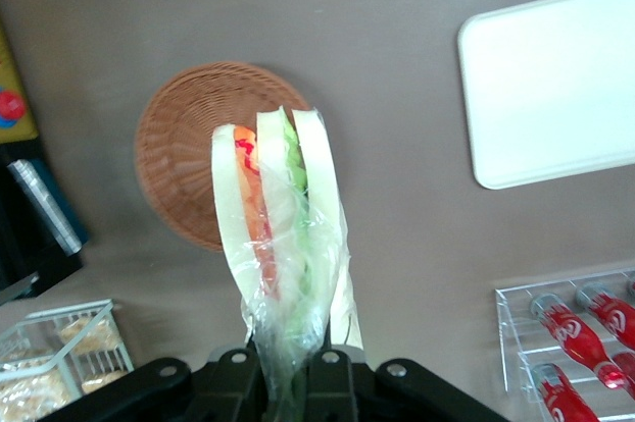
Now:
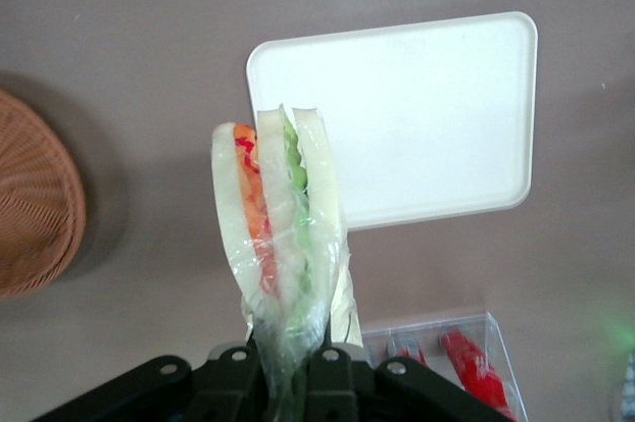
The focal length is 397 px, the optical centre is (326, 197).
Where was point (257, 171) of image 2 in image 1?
moved
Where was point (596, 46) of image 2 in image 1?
out of view
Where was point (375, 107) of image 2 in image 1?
[570, 64]
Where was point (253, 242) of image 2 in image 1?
moved
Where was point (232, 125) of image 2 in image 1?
moved
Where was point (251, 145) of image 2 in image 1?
moved
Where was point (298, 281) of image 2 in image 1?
moved
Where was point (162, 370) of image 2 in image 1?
on the gripper
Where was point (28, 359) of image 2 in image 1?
hidden
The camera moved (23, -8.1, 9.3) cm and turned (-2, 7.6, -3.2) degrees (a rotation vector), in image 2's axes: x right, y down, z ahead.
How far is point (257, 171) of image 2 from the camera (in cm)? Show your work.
Same point in image 1: it moved, so can't triangulate
Estimated depth ≈ 16.2 cm
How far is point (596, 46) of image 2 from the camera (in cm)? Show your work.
Same point in image 1: out of view, so can't triangulate
Estimated depth ≈ 52.6 cm
